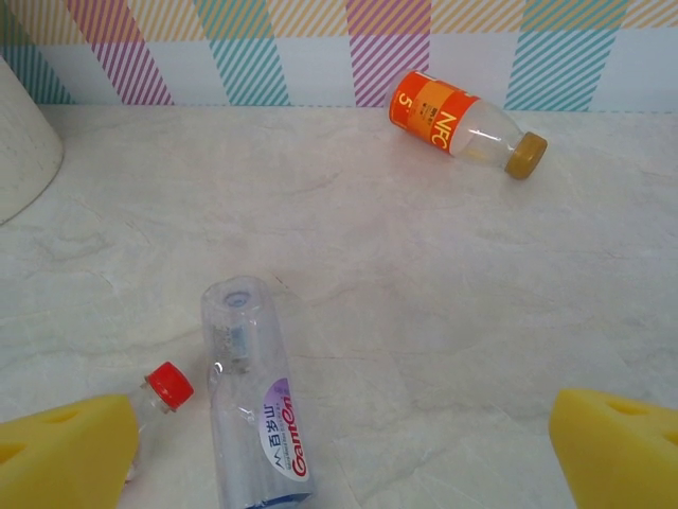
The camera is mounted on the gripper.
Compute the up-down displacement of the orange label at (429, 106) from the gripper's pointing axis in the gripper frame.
I'd say 0.025 m up.

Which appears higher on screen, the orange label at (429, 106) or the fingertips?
The orange label at (429, 106) is higher in the photo.

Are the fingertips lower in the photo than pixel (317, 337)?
Yes.

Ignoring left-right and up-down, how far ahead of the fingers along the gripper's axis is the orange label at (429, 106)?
I'd say 0.352 m.

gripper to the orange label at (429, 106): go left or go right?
Should be right.

